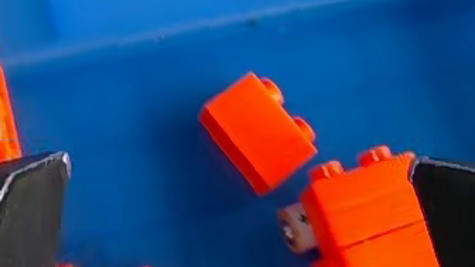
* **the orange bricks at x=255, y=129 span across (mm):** 22
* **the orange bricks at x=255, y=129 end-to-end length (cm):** 3.0
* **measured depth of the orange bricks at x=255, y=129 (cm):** 15.5
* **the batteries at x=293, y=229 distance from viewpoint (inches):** 6.3
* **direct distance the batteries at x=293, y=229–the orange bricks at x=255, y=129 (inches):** 1.2
